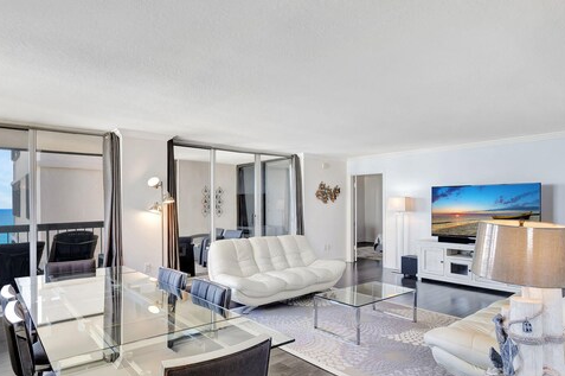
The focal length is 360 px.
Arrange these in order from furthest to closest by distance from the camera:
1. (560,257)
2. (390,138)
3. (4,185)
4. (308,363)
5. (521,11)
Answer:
(390,138) > (4,185) > (308,363) > (521,11) > (560,257)

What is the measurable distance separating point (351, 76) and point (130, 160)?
333cm

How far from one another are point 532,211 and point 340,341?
3788 mm

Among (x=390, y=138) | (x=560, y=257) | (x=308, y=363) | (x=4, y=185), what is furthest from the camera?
(x=390, y=138)

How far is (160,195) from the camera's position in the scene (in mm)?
5080

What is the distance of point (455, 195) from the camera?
20.4 feet

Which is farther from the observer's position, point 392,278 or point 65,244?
point 392,278

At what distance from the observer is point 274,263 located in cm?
497

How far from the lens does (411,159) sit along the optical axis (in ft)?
23.1

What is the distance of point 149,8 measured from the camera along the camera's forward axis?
6.00 ft

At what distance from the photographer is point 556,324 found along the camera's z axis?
1.74m

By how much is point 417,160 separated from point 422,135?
1.58 meters

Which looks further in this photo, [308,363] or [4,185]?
[4,185]

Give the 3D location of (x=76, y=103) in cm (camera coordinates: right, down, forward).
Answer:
(-209, -85, 343)

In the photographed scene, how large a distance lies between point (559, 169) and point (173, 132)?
549 centimetres

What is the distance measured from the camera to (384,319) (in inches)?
162

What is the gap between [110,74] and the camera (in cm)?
270

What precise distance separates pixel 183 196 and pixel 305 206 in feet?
8.65

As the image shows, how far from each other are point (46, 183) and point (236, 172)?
3227 mm

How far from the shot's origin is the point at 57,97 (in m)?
3.21

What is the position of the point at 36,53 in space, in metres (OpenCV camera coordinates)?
(-1.67, -0.91, 2.27)

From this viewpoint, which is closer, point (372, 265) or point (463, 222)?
point (463, 222)

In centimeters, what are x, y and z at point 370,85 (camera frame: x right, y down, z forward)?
(74, -88, 317)
